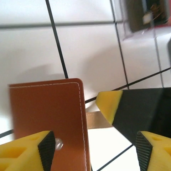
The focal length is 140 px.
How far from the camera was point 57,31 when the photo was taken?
16.7 cm

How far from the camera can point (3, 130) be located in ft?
0.458

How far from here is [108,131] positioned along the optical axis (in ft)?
0.676

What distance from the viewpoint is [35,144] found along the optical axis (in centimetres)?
7.3

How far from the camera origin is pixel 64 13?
17.2cm

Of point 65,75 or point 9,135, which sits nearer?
point 9,135

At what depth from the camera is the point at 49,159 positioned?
0.088m

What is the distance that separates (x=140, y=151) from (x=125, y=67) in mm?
160

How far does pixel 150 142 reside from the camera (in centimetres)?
7.2

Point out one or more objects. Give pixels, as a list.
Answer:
- raised brown cover (48,114)

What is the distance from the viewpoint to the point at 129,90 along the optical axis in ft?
0.424

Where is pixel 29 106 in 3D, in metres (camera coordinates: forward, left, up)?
(0.114, 0.044, -0.017)

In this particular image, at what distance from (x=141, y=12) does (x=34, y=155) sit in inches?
8.66

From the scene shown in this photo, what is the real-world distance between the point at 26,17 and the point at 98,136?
0.171 m

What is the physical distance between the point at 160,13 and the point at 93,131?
0.617 ft

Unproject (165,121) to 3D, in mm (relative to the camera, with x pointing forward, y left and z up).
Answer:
(118, -69, -31)

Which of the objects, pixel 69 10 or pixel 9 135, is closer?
pixel 9 135

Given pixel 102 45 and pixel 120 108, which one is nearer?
pixel 120 108
